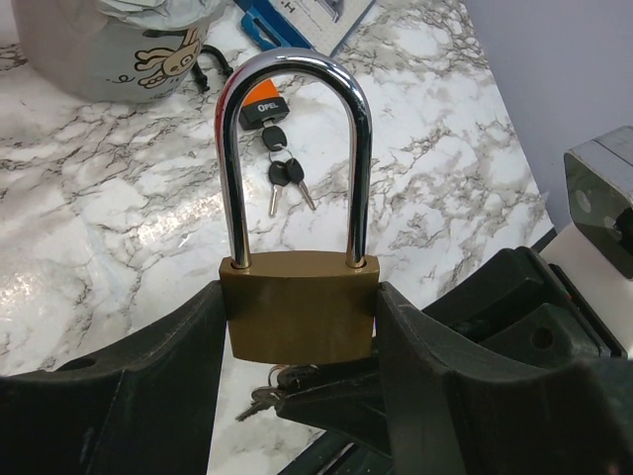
<question>Quick one: depth of point 512,362 (metres)? Reply in plain English.</question>
<answer>Looks like 0.073 m.</answer>
<question>From the camera's point of view, is point 238,222 or point 259,451 farther away? Reply in plain English.</question>
<answer>Point 259,451 is the more distant one.</answer>
<question>Which one is closer to the lens, point 542,353 or point 11,309, in this image? Reply in plain English.</question>
<answer>Point 542,353, by the look of it.</answer>
<question>From this vantage point, how far off is point 149,396 (metres)? Reply in plain English.</question>
<answer>Roughly 0.076 m.</answer>
<question>So how far away from us is point 470,347 in this picture (metres)? Reply in plain English.</question>
<answer>0.084 m from the camera.</answer>
<question>Calculate the distance from point 542,353 to point 11,309. Give it in metres. Reply in plain English.</question>
<answer>approx 0.302 m</answer>
